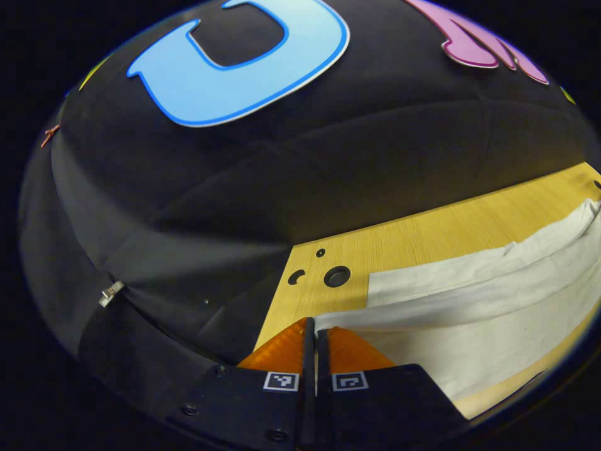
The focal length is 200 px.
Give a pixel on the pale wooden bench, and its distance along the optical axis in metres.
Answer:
[437, 234], 0.316 metres

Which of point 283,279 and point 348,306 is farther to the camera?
point 283,279

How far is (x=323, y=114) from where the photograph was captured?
214mm

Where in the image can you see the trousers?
(480, 301)

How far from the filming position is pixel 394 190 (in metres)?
0.31

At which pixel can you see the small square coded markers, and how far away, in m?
(282, 380), 0.057 m

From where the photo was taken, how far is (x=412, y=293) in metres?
0.25

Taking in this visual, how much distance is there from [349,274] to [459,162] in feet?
0.99

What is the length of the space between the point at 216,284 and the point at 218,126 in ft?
1.40

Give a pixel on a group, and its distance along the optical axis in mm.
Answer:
[326, 276], 384 mm

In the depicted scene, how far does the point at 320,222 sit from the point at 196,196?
251mm

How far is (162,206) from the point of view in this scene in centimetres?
36.8

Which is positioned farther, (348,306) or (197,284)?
(197,284)

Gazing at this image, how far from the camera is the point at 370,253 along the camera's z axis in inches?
14.62

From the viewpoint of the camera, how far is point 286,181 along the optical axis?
1.025ft

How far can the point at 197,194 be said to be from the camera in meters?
0.34

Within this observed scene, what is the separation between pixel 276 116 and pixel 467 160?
302 millimetres

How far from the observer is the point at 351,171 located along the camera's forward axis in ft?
0.93

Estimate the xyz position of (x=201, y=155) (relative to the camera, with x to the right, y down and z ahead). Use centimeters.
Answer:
(-15.7, -12.5, 27.2)

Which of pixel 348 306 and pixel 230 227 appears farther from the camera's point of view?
pixel 230 227

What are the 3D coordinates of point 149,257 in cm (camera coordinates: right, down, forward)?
(-39.6, 8.8, 40.7)
